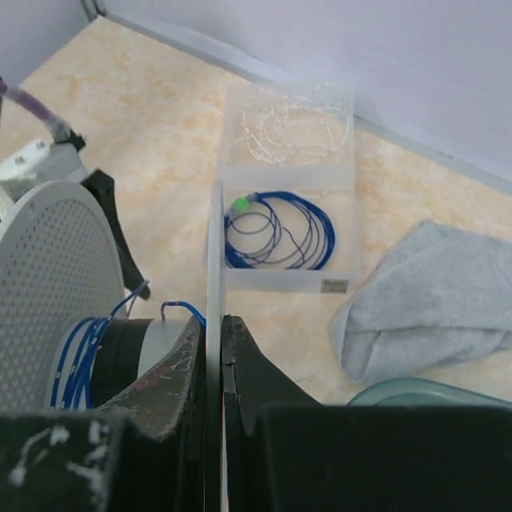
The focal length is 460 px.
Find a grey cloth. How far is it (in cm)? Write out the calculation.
Position in the image: (460, 290)
Endpoints: (443, 225), (473, 357)
Apparent span = √((473 - 443)² + (357 - 225)²) = 135 px
Physical span ≈ 15.1 cm
Depth = focal length × physical span / apparent span = 460 × 15.1 / 135 = 51.5 cm
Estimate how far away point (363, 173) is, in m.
0.617
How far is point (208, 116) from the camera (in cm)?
70.4
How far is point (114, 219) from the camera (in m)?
0.400
